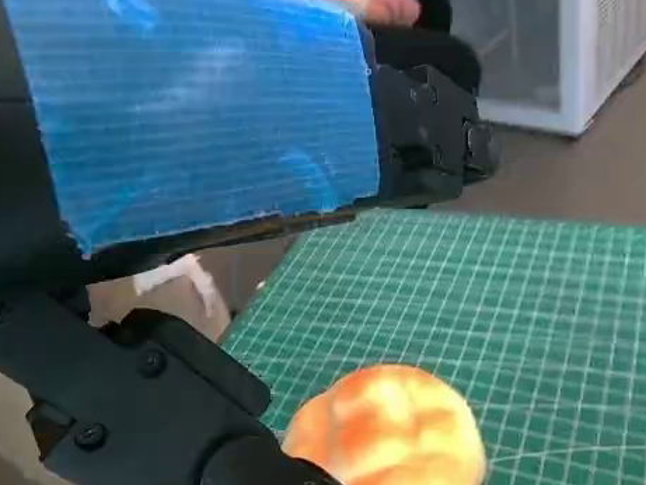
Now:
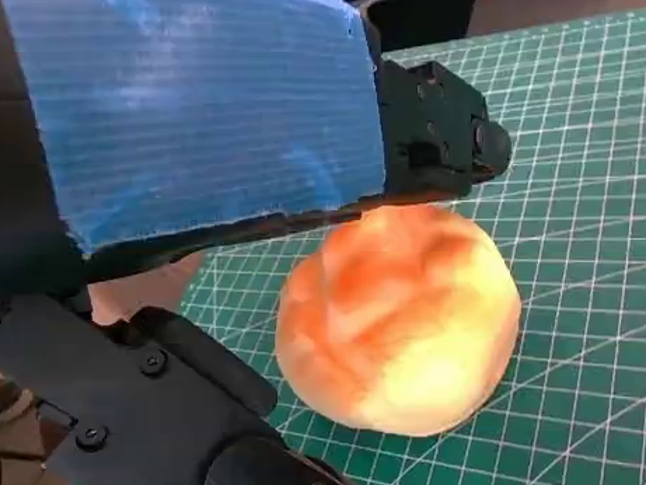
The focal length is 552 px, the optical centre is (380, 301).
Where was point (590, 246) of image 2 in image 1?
[545, 422]
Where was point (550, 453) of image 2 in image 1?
out of view
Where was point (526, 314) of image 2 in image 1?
[488, 473]
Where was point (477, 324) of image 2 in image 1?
[453, 484]
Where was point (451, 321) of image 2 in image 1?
[434, 480]
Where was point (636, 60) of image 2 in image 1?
[596, 268]
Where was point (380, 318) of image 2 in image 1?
[377, 469]
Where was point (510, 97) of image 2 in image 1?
[493, 275]
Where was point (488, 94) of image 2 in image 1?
[475, 267]
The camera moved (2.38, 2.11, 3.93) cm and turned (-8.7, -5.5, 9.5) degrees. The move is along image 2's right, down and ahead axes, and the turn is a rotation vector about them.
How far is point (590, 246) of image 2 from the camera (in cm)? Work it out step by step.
In image 1: (545, 422)
Lens distortion: small
Corrected for the turn = (545, 422) rotated by (8.7, 5.5, -9.5) degrees = (612, 306)
Shift in y = 306 - 246 = 60 px
Pixels from centre = 306 - 301 = 5 px
Depth = (focal length * move down - pixels from centre * move ahead) / shift = (552 * 2.11 - 5 * 3.93) / 60 = (1164.72 - 19.65) / 60 = 1145.07 / 60 = 19.1 cm
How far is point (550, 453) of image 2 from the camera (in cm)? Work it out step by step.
In image 1: out of view, so can't triangulate
Depth by eye ~ 15.6 cm
